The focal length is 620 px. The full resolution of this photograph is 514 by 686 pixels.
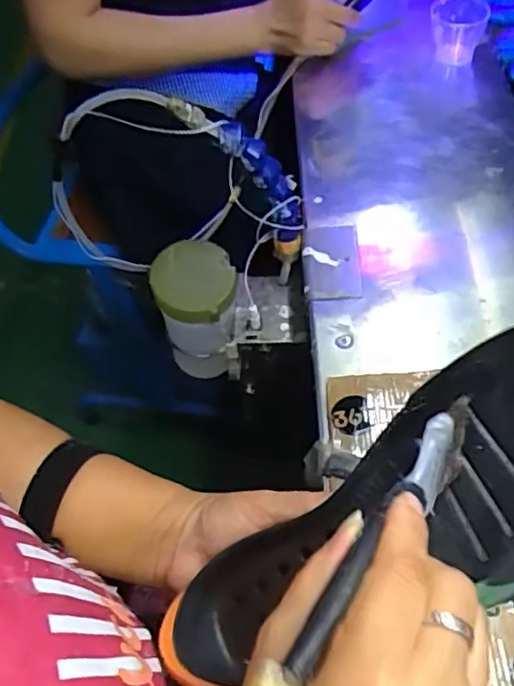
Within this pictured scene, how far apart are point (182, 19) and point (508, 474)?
0.617 m

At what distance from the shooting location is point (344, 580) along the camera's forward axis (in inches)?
7.89

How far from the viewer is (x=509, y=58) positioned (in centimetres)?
78.4

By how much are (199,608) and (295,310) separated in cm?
34.4

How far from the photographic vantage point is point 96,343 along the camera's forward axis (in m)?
1.150

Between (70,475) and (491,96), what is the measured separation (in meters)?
0.579

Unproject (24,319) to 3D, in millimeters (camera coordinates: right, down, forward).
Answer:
(-548, -48, 1566)

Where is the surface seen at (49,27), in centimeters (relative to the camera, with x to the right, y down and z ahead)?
(-20.4, -31.2, 68.3)

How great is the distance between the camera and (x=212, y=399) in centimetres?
117.3

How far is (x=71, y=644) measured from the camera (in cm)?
22.7

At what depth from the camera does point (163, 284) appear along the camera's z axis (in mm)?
560

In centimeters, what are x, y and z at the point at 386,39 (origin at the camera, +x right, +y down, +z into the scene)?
(15.3, -34.5, 74.1)

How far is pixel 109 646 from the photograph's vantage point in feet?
0.799

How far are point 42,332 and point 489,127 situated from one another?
1197 mm

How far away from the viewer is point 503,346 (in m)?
0.268

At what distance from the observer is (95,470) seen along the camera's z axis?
0.365 metres

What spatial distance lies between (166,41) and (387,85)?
0.802ft
